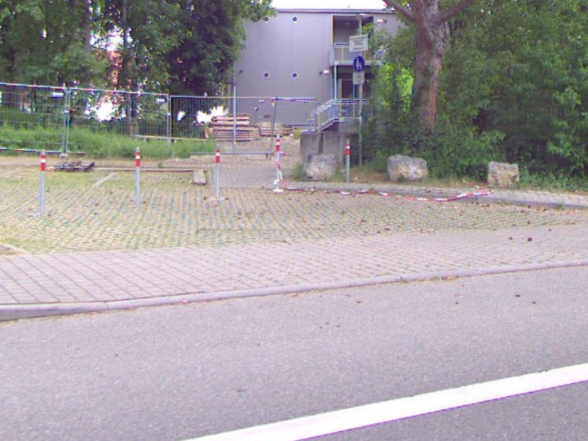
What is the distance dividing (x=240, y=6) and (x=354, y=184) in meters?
26.0

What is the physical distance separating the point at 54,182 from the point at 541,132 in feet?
35.5

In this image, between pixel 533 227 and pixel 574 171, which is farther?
pixel 574 171

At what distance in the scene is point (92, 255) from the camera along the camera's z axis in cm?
837

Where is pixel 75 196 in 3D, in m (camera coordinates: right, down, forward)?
(-3.63, -0.39, 13.31)

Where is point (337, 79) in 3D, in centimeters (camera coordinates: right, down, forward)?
(264, -829, 4854)

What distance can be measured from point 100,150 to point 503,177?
12.3 metres

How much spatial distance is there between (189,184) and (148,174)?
2.46m

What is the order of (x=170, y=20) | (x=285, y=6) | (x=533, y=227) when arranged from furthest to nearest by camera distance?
(x=285, y=6) > (x=170, y=20) > (x=533, y=227)

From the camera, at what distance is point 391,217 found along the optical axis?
12243mm

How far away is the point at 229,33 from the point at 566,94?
2569cm

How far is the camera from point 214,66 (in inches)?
1589

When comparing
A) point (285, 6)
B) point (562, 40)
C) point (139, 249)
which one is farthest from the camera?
point (285, 6)

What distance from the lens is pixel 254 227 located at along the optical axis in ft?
36.3

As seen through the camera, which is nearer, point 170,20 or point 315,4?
point 170,20

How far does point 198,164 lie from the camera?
20.3 metres

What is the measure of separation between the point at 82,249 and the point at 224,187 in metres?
6.42

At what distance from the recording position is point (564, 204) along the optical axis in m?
14.8

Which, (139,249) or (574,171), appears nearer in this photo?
(139,249)

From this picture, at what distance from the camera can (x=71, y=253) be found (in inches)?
335

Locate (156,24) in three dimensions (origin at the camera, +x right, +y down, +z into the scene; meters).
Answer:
(-5.76, -7.84, 32.67)

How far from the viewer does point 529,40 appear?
58.5ft

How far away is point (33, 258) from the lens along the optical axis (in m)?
8.15
